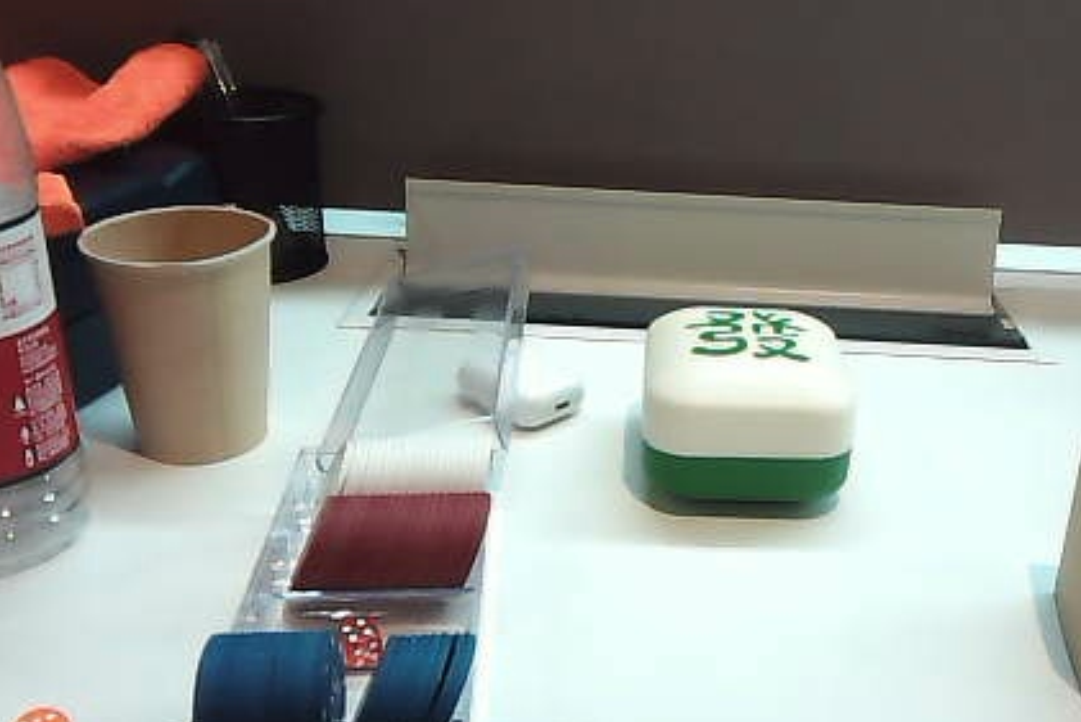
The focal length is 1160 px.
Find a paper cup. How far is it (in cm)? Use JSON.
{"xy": [181, 271], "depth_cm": 45.0}
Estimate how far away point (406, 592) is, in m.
0.386
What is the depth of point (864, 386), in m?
0.596
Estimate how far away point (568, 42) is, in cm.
71.0
